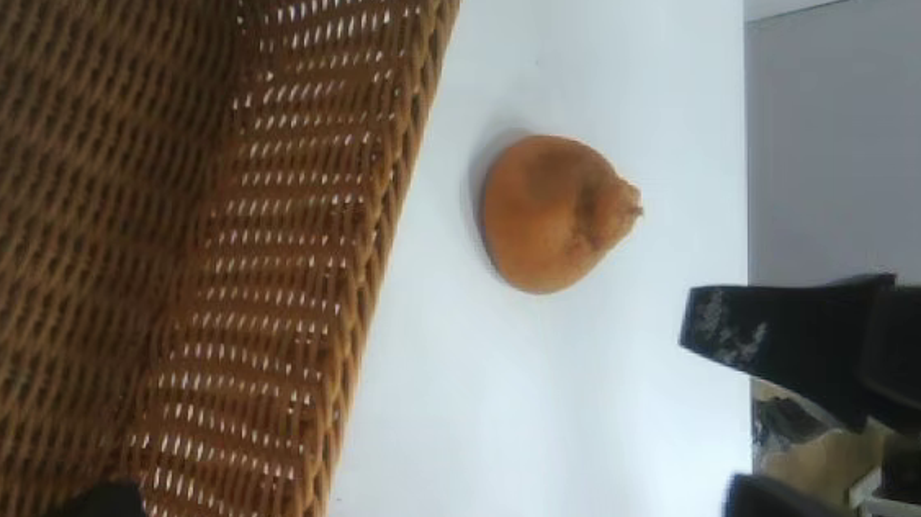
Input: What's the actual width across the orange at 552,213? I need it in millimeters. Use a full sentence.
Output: From the image, the width of the orange at 552,213 is estimated at 83 millimeters.
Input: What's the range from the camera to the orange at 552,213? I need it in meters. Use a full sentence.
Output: The depth of the orange at 552,213 is 0.437 meters.
